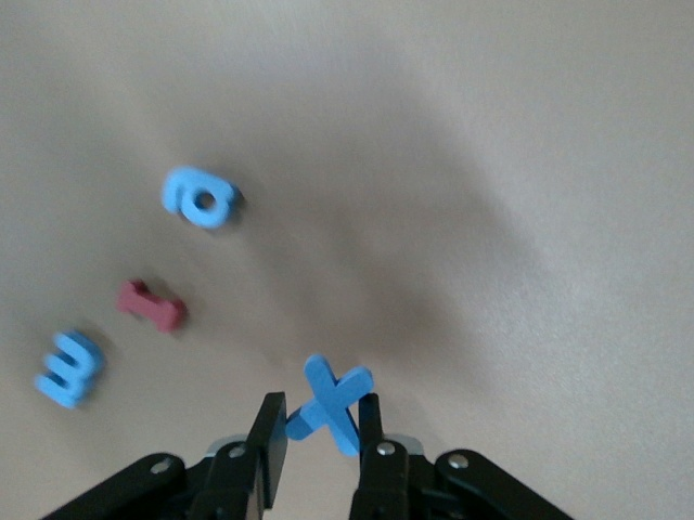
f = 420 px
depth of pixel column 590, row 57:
16.2 cm
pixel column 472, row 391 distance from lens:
18.4 cm
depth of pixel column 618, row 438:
17.3 cm
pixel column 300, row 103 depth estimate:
18.6 cm
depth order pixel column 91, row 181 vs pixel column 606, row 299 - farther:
Pixel column 91, row 181
